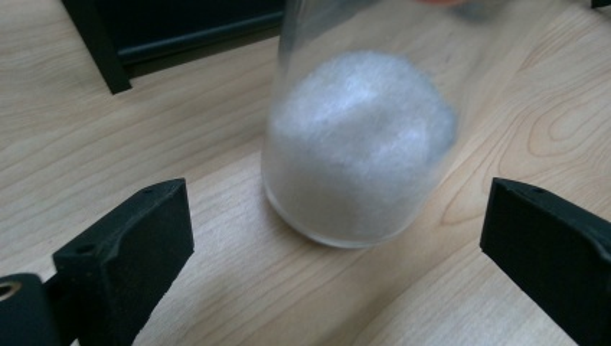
Query: Quick one: depth of the surface at column 333, row 263 (mm)?
Result: 123 mm
Query: Is the surface at column 23, row 150 further away from the camera than the surface at column 273, row 16?
Result: no
Query: How far away does the surface at column 18, row 30 sit from the point where this was shot (mm)?
Result: 167 mm
Query: Tell me the distance from the viewpoint to the surface at column 265, row 69. [mm]
Result: 175 mm
